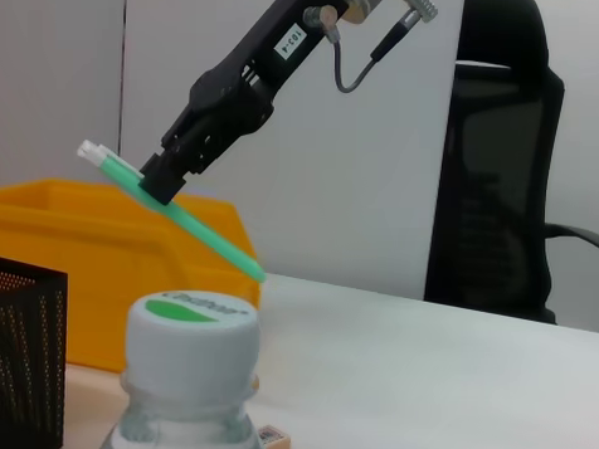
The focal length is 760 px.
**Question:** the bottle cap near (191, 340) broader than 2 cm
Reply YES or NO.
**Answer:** YES.

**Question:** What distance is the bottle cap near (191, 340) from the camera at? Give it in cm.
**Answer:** It's roughly 17.2 cm from the lens.

